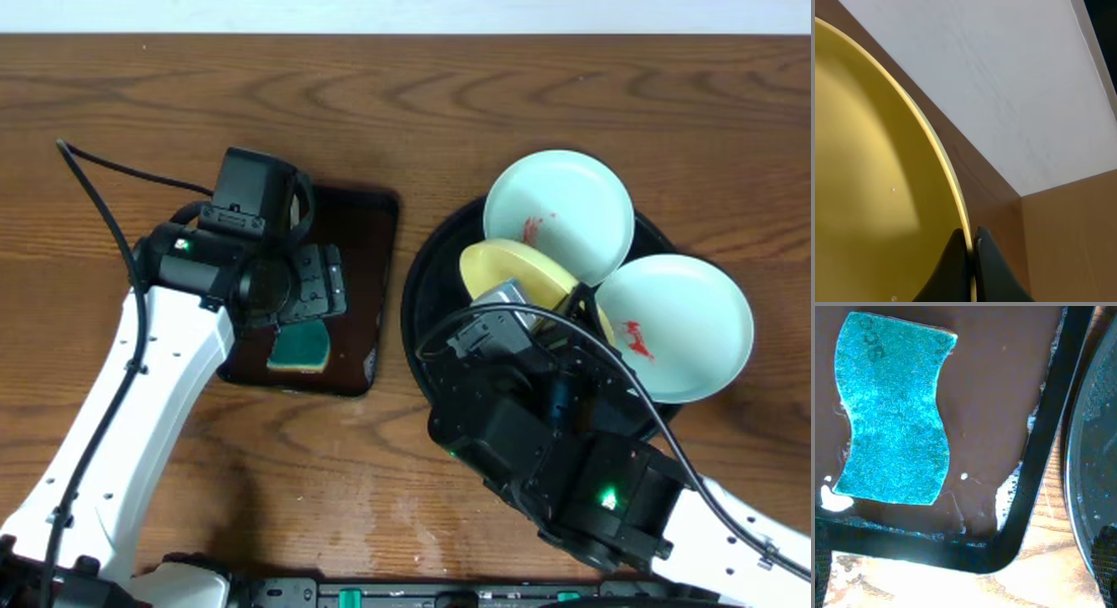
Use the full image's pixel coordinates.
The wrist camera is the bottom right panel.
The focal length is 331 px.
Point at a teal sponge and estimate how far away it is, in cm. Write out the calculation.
Position in the image: (894, 410)
Endpoints: (886, 502), (897, 319)
Apparent span = √((897 − 886)² + (502 − 319)²) = 183 px
Actual span ≈ 12.1 cm
Depth = focal length × actual span ÷ apparent span = 331 × 12.1 ÷ 183 = 21.9 cm
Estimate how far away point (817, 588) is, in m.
0.089
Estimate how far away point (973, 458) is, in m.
0.244
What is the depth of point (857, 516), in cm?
23.6
